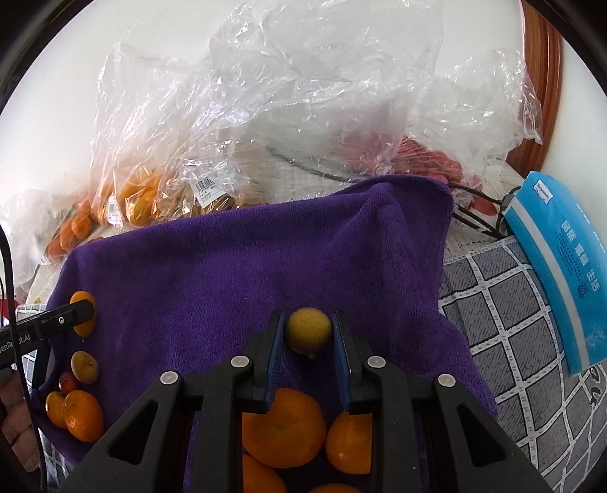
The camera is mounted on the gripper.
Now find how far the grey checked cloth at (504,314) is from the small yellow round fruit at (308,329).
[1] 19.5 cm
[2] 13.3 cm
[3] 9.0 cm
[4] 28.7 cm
2
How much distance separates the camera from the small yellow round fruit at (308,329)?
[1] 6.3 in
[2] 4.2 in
2
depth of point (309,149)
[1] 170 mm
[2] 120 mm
1
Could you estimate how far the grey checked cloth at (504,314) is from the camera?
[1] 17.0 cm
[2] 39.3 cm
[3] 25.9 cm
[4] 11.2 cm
4
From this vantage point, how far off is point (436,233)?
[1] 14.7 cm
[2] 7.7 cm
1
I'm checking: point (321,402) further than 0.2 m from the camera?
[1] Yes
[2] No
2
